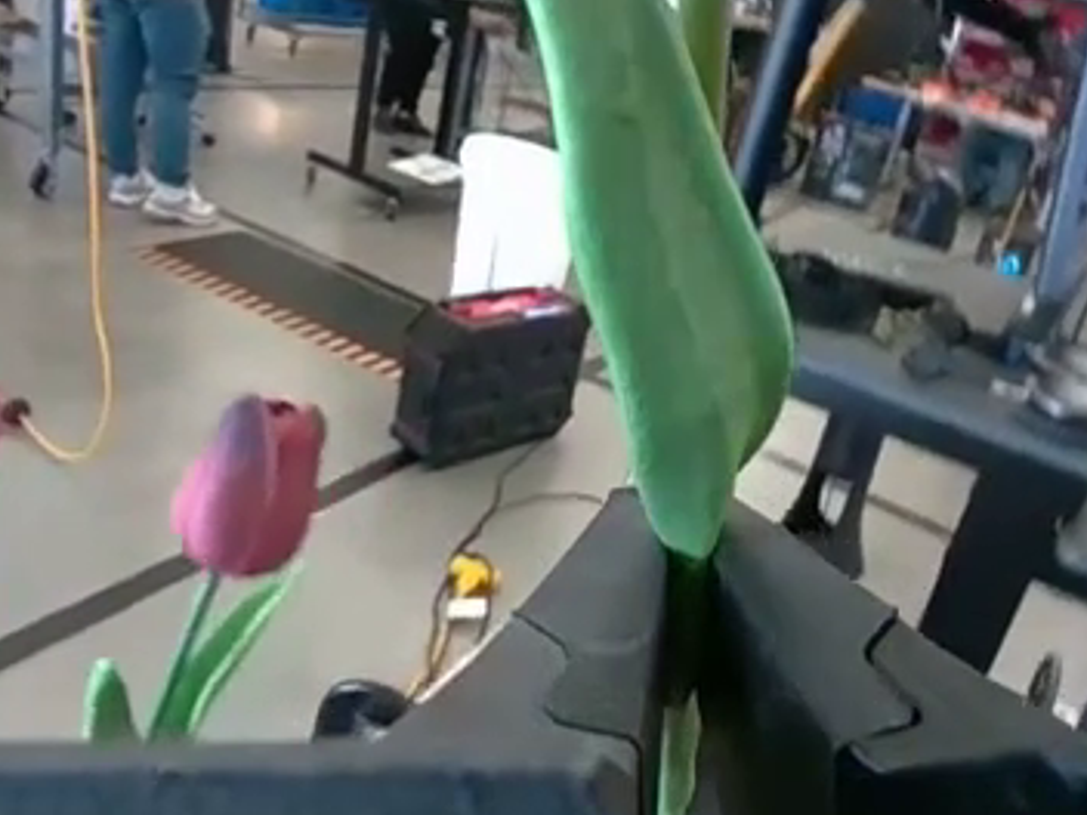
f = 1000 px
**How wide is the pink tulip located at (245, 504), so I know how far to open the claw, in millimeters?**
Approximately 32 mm.

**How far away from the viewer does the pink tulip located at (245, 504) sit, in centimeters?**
Approximately 24.0 cm.

